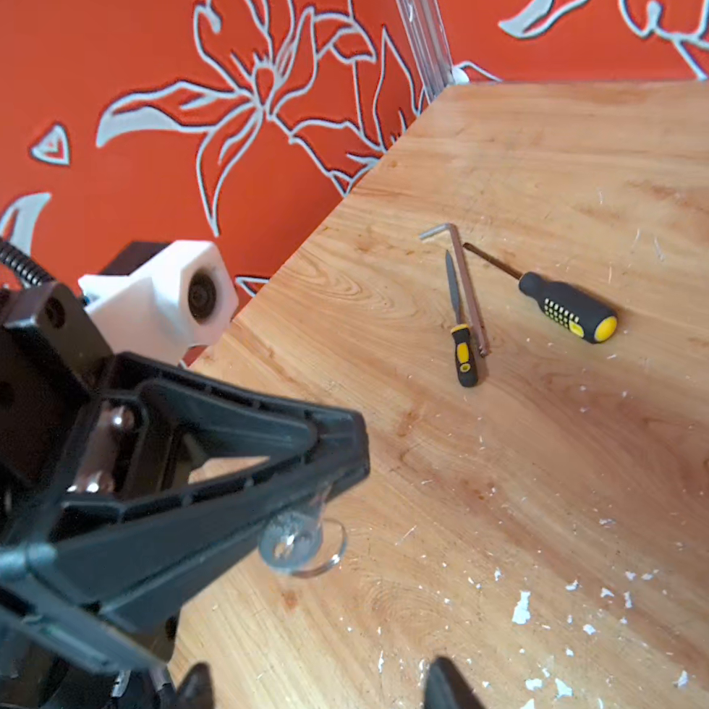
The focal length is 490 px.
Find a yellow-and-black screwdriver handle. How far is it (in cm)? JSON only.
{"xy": [582, 314], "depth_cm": 36.6}
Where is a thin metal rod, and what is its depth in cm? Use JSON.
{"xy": [461, 262], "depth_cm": 49.3}
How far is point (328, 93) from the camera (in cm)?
66.2
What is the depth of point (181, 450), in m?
0.151
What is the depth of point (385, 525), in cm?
38.4
